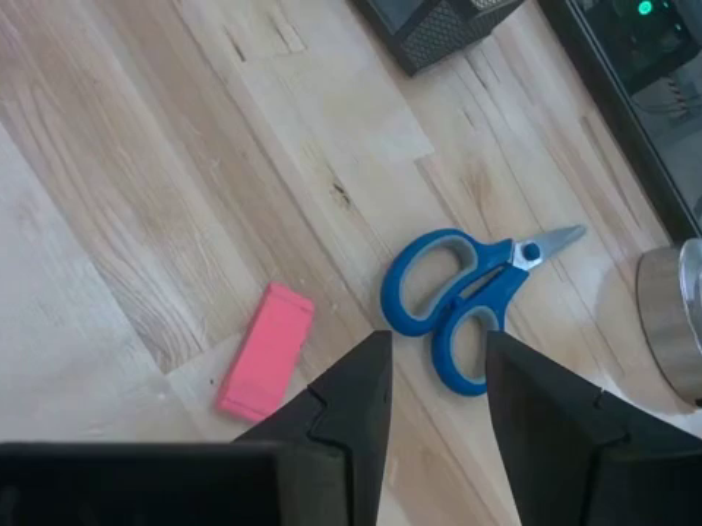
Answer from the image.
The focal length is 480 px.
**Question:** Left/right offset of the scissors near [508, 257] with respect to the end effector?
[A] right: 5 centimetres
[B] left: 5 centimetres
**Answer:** [A] right: 5 centimetres

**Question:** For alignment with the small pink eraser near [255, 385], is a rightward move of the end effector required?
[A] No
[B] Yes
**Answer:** [A] No

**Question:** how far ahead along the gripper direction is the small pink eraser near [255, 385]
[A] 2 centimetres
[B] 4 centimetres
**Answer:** [B] 4 centimetres

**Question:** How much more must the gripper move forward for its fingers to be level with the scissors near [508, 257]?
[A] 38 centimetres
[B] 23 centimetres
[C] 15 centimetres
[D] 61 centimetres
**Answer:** [C] 15 centimetres

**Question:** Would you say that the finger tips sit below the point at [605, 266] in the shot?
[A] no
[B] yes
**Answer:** [B] yes

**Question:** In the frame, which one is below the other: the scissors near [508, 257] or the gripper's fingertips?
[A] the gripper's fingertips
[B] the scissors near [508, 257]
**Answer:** [A] the gripper's fingertips

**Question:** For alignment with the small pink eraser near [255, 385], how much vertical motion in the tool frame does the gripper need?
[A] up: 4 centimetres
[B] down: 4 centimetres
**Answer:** [B] down: 4 centimetres

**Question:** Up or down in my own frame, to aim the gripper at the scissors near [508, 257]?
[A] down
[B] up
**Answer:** [A] down

